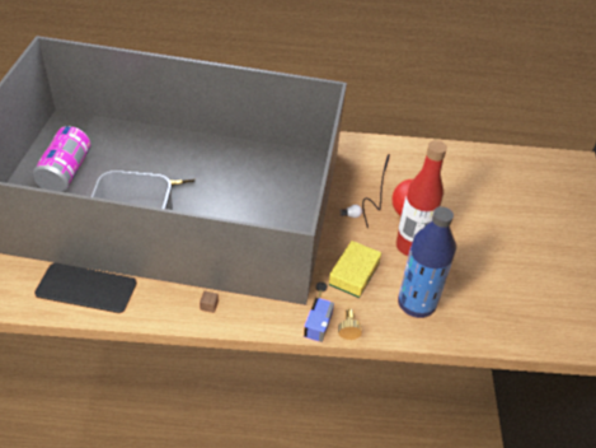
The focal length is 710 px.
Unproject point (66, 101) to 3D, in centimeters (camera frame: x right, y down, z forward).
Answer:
(-47.5, -25.1, 146.9)

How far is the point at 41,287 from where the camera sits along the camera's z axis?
3.805 ft

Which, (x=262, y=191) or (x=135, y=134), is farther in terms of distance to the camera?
(x=135, y=134)

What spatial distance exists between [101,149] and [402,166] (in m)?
0.602

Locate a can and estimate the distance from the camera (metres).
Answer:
(61,159), 1.293 metres

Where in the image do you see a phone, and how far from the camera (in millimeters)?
(85, 288), 1163 millimeters

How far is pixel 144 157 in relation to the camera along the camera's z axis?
140.4 cm

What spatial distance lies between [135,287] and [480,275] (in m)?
0.598

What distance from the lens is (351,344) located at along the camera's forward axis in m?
1.125

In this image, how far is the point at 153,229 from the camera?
110.4cm

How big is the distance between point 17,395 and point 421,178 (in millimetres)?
1385

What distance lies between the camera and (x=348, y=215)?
1.314 metres

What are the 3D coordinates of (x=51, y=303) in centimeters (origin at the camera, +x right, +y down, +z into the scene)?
(-40.0, 12.9, 114.8)

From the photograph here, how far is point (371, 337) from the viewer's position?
113.6cm

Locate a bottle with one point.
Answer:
[427,266]

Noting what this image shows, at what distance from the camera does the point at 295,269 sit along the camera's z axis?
1.113m

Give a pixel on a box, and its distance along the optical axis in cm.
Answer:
(318, 320), 111.6 cm

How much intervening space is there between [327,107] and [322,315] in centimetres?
44.4

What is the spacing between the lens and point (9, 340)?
208.4cm
